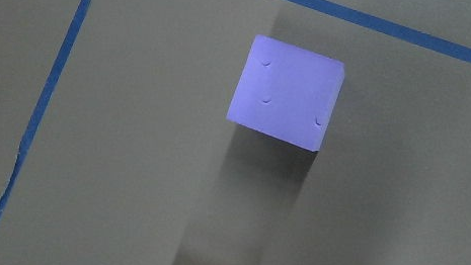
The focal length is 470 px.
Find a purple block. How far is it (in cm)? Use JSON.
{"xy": [288, 88], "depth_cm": 30.1}
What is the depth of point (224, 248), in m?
0.36
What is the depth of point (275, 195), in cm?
35.5
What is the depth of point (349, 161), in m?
0.35
